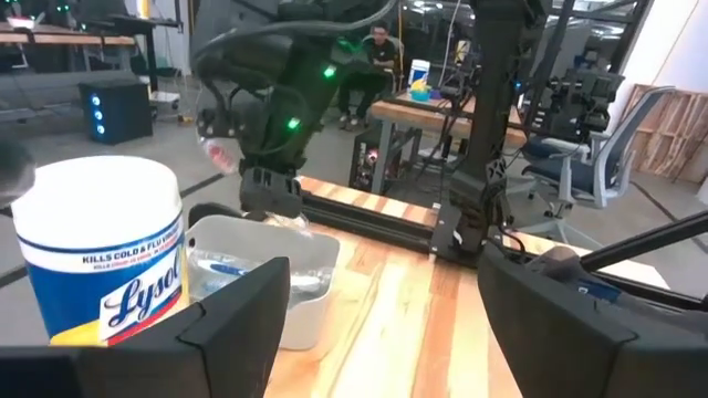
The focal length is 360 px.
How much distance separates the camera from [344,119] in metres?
4.45

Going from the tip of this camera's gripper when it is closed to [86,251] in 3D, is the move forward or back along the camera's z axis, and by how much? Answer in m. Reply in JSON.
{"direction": "forward", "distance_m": 0.128}

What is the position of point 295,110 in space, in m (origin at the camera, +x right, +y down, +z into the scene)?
(-0.055, -0.084, 0.325)

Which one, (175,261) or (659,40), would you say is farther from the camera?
(659,40)

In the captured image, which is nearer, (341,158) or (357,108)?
(341,158)

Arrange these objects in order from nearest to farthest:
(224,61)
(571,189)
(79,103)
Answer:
(224,61)
(571,189)
(79,103)

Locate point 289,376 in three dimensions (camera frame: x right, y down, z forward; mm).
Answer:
(-71, 183, 376)

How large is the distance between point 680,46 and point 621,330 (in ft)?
15.23

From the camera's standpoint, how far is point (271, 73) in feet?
0.97

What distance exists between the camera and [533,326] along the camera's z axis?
0.08 metres

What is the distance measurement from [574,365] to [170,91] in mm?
5017

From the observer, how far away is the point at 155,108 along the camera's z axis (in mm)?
3719

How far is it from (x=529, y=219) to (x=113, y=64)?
12.705ft

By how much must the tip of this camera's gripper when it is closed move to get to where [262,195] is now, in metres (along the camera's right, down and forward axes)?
(-0.091, -0.025, 0.199)

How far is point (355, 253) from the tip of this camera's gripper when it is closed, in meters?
0.49

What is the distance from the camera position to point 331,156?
11.146 feet

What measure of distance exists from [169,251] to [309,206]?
0.43 metres

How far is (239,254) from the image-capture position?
1.684 feet

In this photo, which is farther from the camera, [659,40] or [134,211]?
[659,40]

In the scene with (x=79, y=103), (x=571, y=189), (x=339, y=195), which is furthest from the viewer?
(x=79, y=103)

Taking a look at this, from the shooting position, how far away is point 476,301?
1.729 feet

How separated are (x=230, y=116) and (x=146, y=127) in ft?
11.59

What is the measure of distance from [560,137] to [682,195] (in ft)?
9.32

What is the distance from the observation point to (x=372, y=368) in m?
0.40

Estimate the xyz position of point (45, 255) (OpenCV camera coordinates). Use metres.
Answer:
(-0.207, 0.036, 0.236)

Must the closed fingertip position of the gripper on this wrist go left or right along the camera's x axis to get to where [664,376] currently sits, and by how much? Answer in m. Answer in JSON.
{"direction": "right", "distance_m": 0.034}

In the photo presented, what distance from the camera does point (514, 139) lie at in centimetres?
162.7
